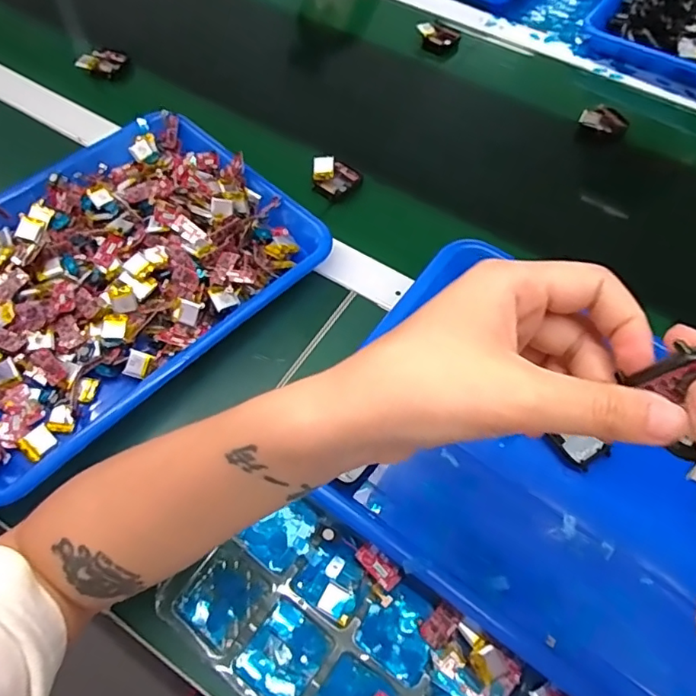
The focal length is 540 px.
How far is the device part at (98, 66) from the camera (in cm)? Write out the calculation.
Edge pixels: (78, 56), (124, 68)
True size ≈ 5.4 cm
Size in the image = √((124 − 78)² + (68 − 56)²) = 48 px
Depth = focal length × true size / size in the image = 540 × 5.4 / 48 = 60.8 cm
